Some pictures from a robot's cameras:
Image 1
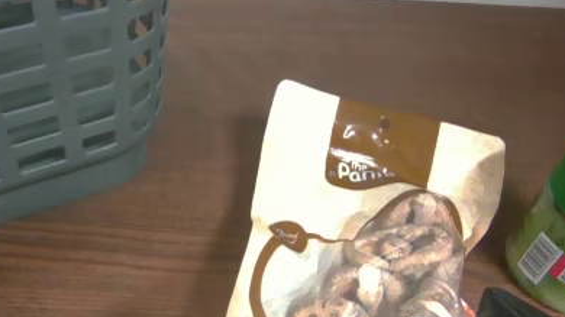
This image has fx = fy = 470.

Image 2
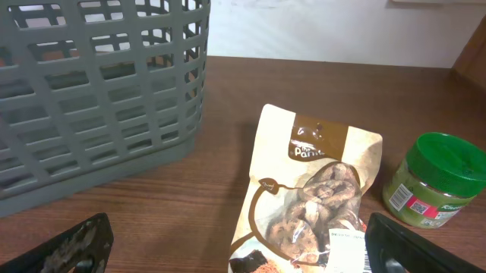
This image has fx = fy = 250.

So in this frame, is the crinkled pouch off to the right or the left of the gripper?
Right.
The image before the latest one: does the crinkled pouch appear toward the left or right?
Right.
